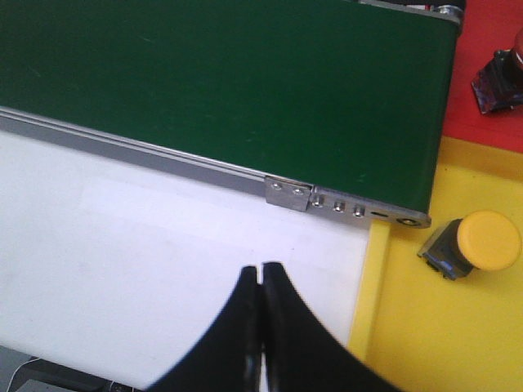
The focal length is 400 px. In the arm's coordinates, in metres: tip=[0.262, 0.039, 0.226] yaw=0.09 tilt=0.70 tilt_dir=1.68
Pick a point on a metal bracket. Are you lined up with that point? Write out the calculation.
Metal bracket: pixel (288, 193)
Spot straight below the gripper: (273, 317)
Error right in the image ≈ 0.014 m
Error up in the image ≈ 0.084 m
Image right, in the arm's axes = (cos(yaw), sin(yaw)) = (cos(0.09), sin(0.09)) = (0.996, 0.090)
Image up, in the arm's axes = (-sin(yaw), cos(yaw)) = (-0.090, 0.996)
Move = error right · image right + error up · image up = 0.014 · (0.996, 0.090) + 0.084 · (-0.090, 0.996) = (0.006, 0.085) m
Target = tip + move = (0.262, 0.039) + (0.006, 0.085) = (0.268, 0.124) m
Length of the move = √(0.006² + 0.085²) = 0.085 m
Lined up (within 0.02 m)? 0.085 ≥ 0.02, so no
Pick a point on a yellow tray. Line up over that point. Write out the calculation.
Yellow tray: pixel (431, 332)
Spot straight below the gripper: (273, 317)
Error right in the image ≈ 0.118 m
Error up in the image ≈ -0.013 m
Image right, in the arm's axes = (cos(yaw), sin(yaw)) = (cos(0.09), sin(0.09)) = (0.996, 0.090)
Image up, in the arm's axes = (-sin(yaw), cos(yaw)) = (-0.090, 0.996)
Move = error right · image right + error up · image up = 0.118 · (0.996, 0.090) + (-0.013) · (-0.090, 0.996) = (0.119, -0.002) m
Target = tip + move = (0.262, 0.039) + (0.119, -0.002) = (0.381, 0.037) m
Length of the move = √(0.119² + (-0.002)²) = 0.119 m
Lined up before the move (within 0.02 m)? 0.119 ≥ 0.02, so no
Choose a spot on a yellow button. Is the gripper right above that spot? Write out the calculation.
Yellow button: pixel (489, 238)
Spot straight below the gripper: (273, 317)
Error right in the image ≈ 0.135 m
Error up in the image ≈ 0.042 m
Image right, in the arm's axes = (cos(yaw), sin(yaw)) = (cos(0.09), sin(0.09)) = (0.996, 0.090)
Image up, in the arm's axes = (-sin(yaw), cos(yaw)) = (-0.090, 0.996)
Move = error right · image right + error up · image up = 0.135 · (0.996, 0.090) + 0.042 · (-0.090, 0.996) = (0.131, 0.054) m
Target = tip + move = (0.262, 0.039) + (0.131, 0.054) = (0.393, 0.093) m
Length of the move = √(0.131² + 0.054²) = 0.142 m
Lined up (within 0.02 m)? 0.142 ≥ 0.02, so no
